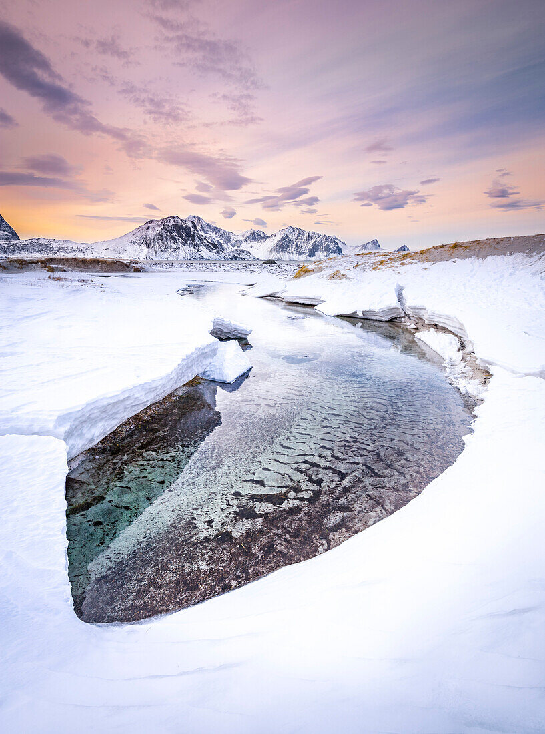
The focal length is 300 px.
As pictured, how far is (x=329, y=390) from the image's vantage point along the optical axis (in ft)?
27.2

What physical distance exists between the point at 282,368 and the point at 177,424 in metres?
4.40

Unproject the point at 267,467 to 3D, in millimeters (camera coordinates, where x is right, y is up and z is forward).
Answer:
(-79, -1703, 5156)

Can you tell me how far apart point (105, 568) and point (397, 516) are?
3371 millimetres

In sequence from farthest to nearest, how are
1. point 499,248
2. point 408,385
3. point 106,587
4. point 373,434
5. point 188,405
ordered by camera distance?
point 499,248 > point 408,385 > point 188,405 > point 373,434 > point 106,587

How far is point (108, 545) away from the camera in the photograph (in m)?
3.75

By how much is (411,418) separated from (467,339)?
6.44 m

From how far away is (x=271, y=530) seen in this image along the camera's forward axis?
12.8 feet

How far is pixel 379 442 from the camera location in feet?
19.2

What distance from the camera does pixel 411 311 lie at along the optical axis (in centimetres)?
1844

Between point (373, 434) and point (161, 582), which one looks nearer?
point (161, 582)

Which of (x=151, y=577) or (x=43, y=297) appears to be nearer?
(x=151, y=577)

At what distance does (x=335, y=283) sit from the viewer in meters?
27.6

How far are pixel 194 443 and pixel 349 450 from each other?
2930 mm

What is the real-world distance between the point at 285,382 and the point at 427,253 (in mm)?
27892

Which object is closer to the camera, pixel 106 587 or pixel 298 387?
pixel 106 587

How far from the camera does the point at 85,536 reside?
12.6 ft

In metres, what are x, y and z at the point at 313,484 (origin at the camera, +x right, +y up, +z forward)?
(0.64, -1.84, 4.78)

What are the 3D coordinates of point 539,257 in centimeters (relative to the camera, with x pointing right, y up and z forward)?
(1790, 730, 2034)

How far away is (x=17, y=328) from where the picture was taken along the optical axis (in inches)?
280

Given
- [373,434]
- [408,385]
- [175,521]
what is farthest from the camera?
[408,385]

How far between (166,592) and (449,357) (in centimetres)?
1134

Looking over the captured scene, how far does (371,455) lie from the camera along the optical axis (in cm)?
547
